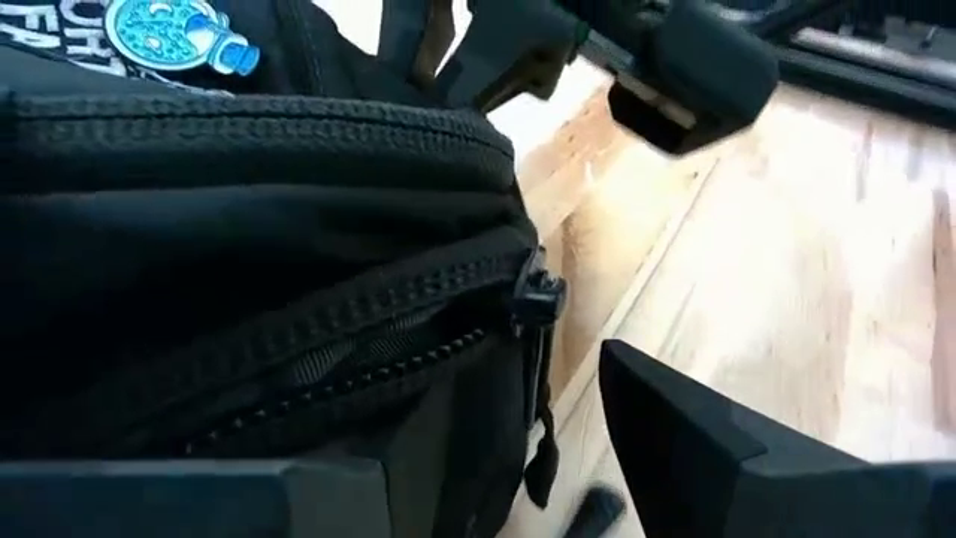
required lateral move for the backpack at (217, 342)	left
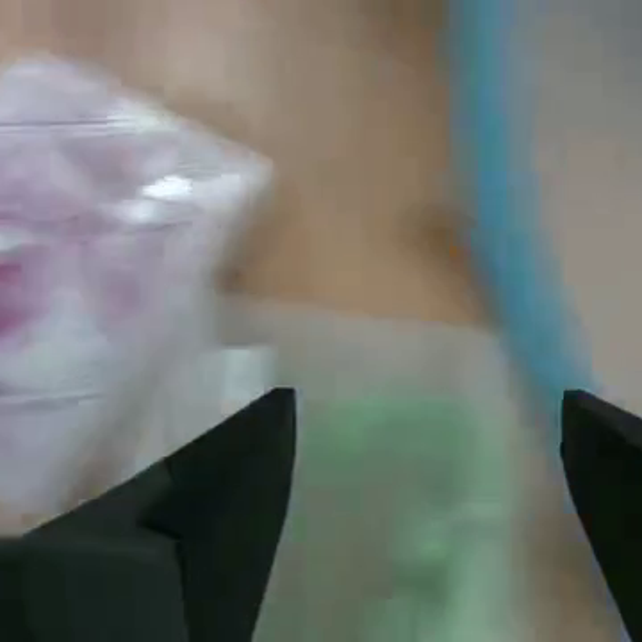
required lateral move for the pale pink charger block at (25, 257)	left
